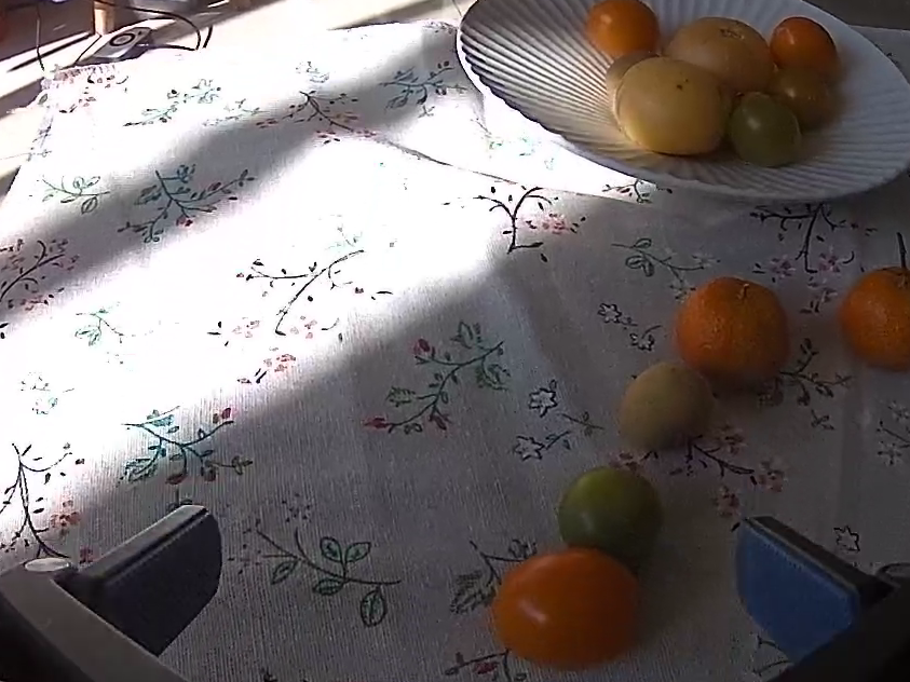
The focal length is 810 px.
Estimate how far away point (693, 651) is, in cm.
19.1
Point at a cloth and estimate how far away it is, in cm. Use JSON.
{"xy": [308, 294], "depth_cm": 27.1}
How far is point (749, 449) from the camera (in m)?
0.235
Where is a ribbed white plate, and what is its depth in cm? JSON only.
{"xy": [530, 55], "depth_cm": 34.7}
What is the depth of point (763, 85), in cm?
32.8
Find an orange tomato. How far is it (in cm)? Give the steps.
Pixel: (566, 605)
Edge pixels: (491, 609), (637, 609)
Size in the image = 637 - 491 = 146 px
Physical size ≈ 3.5 cm
Distance from the camera = focal length * physical size / size in the image = 810 * 3.5 / 146 = 19.4 cm
